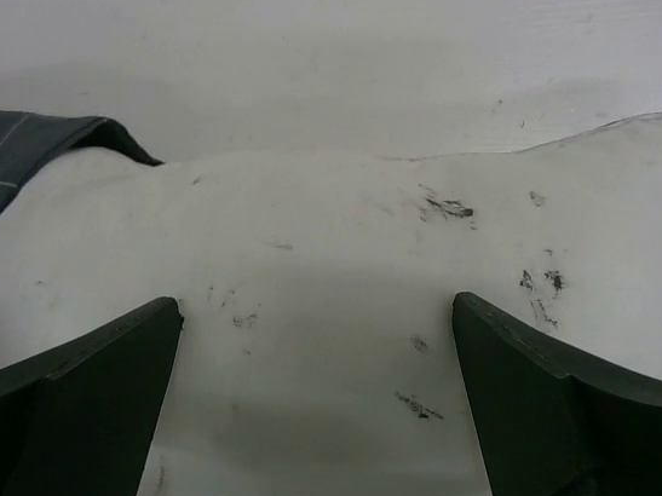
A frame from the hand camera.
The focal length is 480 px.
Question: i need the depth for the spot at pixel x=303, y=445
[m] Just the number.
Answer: 0.147

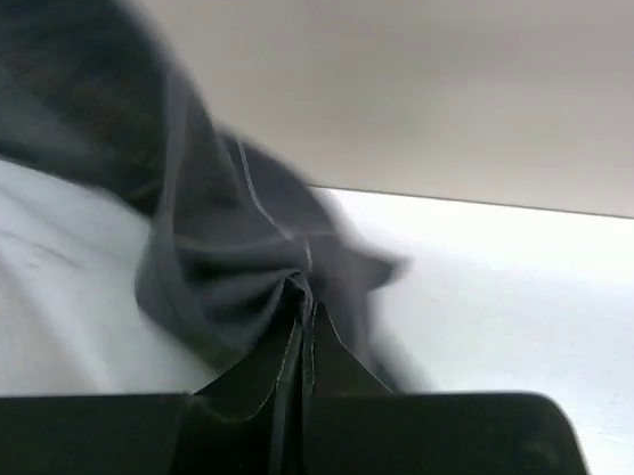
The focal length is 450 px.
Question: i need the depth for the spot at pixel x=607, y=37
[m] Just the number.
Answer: 0.411

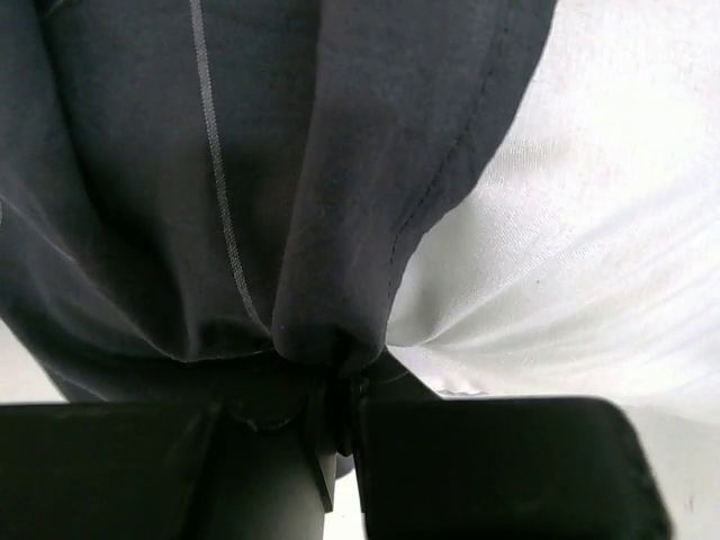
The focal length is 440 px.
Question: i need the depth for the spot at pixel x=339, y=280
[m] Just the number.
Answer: 0.098

